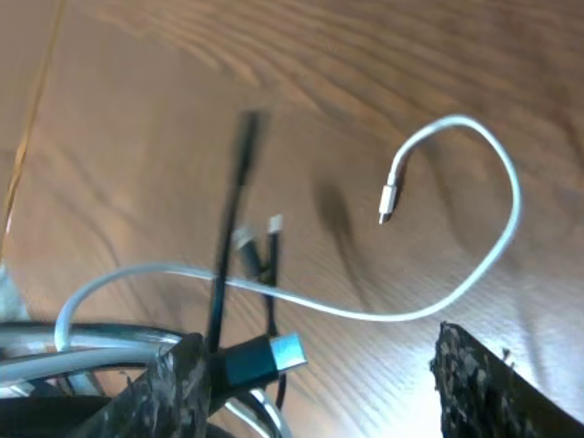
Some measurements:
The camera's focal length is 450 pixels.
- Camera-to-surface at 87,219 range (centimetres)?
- 58cm.
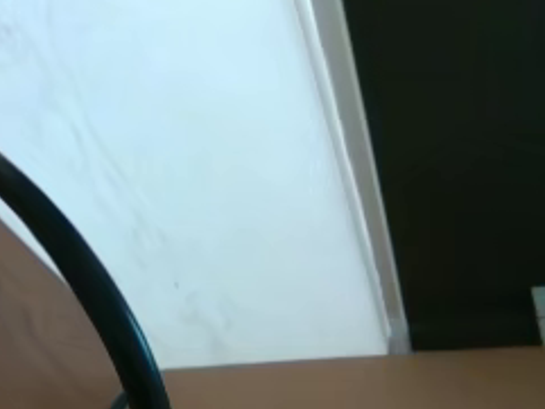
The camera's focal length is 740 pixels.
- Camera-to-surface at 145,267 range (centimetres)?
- 85cm.
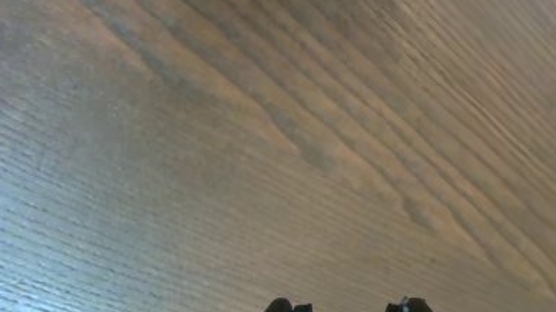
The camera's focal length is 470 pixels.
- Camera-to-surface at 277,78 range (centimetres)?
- 25cm.
